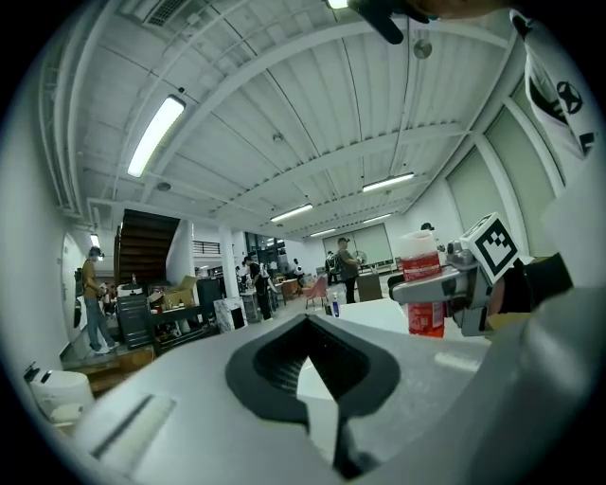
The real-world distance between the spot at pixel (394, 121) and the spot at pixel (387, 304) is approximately 2.5 meters.
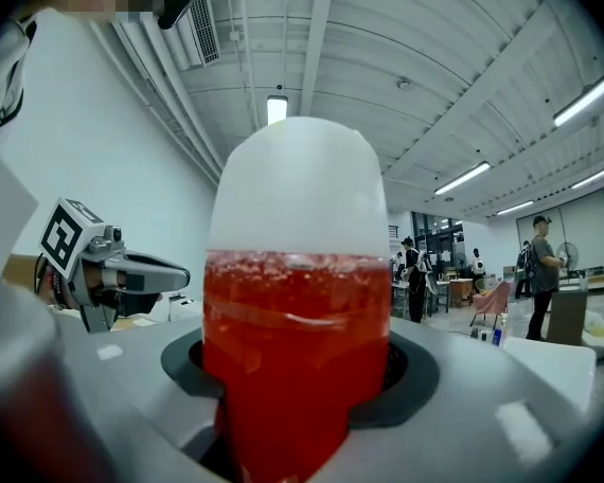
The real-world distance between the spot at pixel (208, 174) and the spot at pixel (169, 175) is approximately 0.7 meters.
